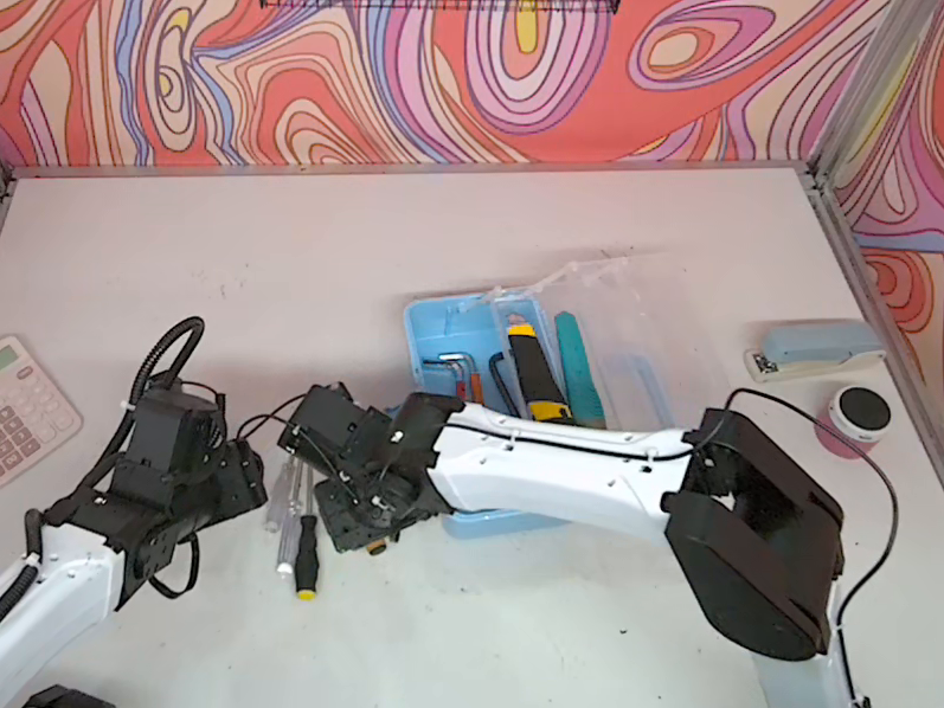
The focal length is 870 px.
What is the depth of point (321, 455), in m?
0.687
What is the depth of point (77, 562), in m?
0.566
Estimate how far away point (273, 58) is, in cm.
115.2
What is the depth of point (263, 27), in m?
1.110
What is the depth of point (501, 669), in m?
0.821
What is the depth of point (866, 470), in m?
0.526
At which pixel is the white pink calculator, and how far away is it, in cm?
(6, 412), 96.5 cm
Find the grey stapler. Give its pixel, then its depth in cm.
(792, 348), 98.4 cm
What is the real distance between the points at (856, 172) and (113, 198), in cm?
106.7
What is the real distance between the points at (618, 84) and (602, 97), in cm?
3.1
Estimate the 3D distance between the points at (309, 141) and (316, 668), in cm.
70.3
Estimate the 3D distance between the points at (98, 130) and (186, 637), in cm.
70.4
